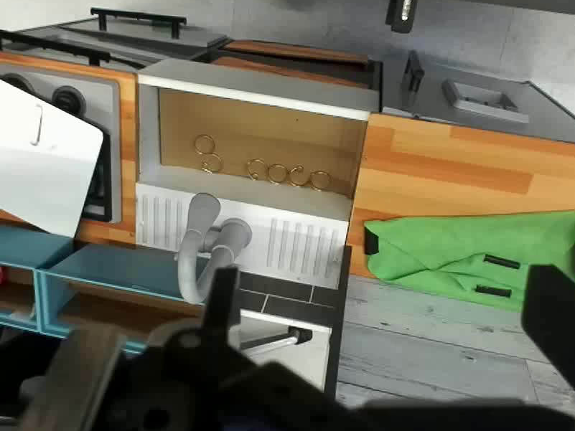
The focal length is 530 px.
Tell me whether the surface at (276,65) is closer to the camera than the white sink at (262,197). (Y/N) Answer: N
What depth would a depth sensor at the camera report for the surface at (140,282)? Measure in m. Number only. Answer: 0.768
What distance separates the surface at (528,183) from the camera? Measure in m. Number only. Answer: 0.686
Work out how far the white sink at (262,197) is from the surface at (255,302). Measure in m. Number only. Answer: 0.166
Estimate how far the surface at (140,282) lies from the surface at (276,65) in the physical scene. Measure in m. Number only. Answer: 0.583
